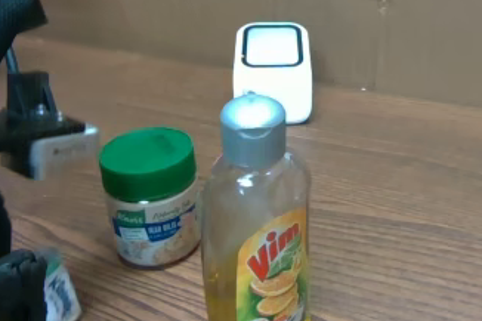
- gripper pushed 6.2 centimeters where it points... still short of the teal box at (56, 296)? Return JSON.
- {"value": true}
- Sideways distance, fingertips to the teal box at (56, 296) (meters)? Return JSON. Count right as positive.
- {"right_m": -0.149}
